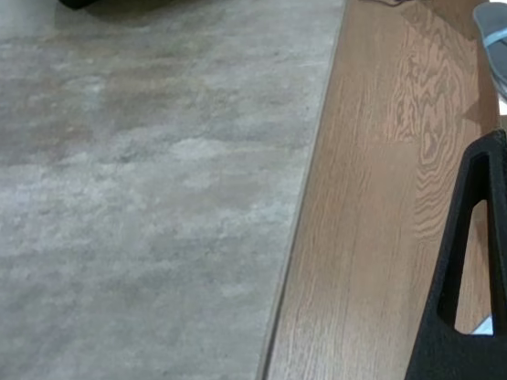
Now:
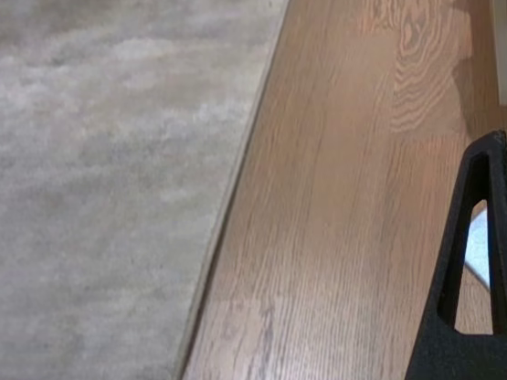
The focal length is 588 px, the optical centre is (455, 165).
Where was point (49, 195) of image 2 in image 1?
[127, 286]
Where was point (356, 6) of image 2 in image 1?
[382, 114]
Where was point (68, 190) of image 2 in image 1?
[142, 283]
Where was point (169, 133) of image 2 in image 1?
[226, 232]
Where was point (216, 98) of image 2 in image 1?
[265, 199]
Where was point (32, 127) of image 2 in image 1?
[107, 222]
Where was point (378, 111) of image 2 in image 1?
[403, 217]
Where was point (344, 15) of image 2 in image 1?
[372, 123]
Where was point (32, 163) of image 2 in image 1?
[110, 257]
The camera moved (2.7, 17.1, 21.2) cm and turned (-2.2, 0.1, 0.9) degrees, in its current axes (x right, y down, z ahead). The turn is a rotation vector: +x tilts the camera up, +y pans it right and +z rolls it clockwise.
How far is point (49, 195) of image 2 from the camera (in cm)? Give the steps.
In image 1: (127, 286)
Lens distortion: small
With the camera's turn undone = (127, 286) rotated by (2.2, -0.1, -0.9) degrees = (130, 268)
Shift in x = 130 - 49 = 81 px
Pixels from centre = 130 - 455 = -325 px
Depth = (focal length * move right - pixels from centre * move ahead) / shift = (588 * 2.7 - (-325) * 21.2) / 81 = (1587.6 - (-6890)) / 81 = 8477.6 / 81 = 104.7 cm
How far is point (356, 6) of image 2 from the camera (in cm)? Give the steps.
In image 1: (382, 114)
Lens distortion: small
With the camera's turn undone = (382, 114) rotated by (2.2, -0.1, -0.9) degrees = (380, 92)
Shift in y = 92 - 6 = 86 px
Pixels from centre = 92 - 165 = -73 px
Depth = (focal length * move down - pixels from centre * move ahead) / shift = (588 * 17.1 - (-73) * 21.2) / 86 = (10054.8 - (-1547.6)) / 86 = 11602.4 / 86 = 134.9 cm
